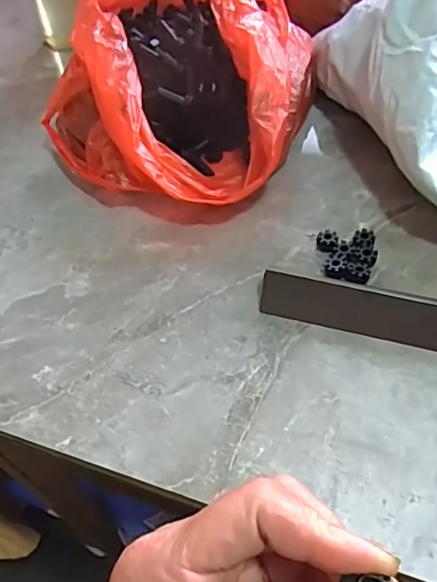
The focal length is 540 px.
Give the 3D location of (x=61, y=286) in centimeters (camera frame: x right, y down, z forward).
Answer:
(-14.3, -0.4, 49.1)

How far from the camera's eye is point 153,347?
447 mm

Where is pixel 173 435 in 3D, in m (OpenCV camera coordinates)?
(-0.033, 0.106, 0.395)

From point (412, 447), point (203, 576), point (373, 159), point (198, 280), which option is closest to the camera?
point (203, 576)

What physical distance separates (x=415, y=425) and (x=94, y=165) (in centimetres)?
37.4

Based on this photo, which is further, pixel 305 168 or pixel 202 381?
pixel 305 168

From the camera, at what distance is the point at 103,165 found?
53.1cm

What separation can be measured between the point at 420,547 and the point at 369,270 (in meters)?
0.218

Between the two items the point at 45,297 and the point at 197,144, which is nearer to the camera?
the point at 45,297

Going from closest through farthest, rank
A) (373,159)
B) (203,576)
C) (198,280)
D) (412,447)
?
(203,576), (412,447), (198,280), (373,159)

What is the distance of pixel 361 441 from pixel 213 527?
24.6cm

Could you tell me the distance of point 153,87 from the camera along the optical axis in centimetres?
56.4

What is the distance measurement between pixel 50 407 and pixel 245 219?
251 millimetres

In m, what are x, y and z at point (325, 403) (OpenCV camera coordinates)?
(0.080, 0.084, 0.405)

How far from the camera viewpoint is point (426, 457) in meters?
0.378

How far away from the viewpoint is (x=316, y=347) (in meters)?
0.435

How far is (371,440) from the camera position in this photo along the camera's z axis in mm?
387

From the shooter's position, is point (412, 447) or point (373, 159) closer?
point (412, 447)

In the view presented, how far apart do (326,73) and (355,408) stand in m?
0.380

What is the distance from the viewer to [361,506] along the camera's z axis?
35.9 cm

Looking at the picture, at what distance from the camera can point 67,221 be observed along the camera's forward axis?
1.773 ft

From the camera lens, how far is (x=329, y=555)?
0.539ft

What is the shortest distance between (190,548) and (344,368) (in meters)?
0.279
